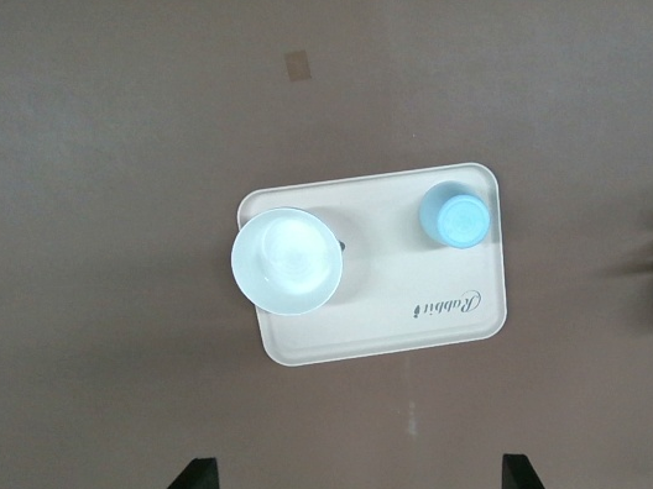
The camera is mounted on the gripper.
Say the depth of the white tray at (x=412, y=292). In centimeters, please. Approximately 59.9 cm.
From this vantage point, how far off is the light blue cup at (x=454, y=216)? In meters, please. Approximately 0.489 m.
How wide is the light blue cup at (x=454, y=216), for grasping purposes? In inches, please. Approximately 2.4 in.
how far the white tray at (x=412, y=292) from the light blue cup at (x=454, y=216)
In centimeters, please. Approximately 14.0 cm.
